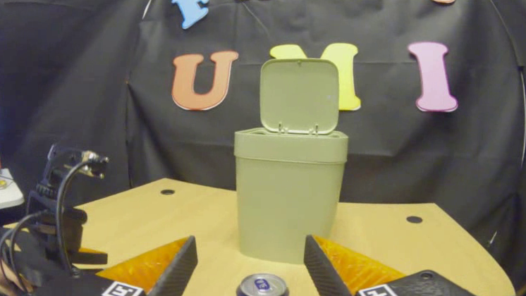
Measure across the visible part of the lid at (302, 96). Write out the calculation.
Real span ≈ 18.9 cm
Edge pixels: (260, 96), (338, 96)
Span in pixels = 338 - 260 = 78 px
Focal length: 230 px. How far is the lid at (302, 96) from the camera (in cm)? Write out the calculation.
Depth = focal length * real span / span in pixels = 230 * 18.9 / 78 = 55.7 cm
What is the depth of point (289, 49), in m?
0.837
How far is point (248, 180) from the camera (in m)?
0.390
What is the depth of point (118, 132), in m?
0.979
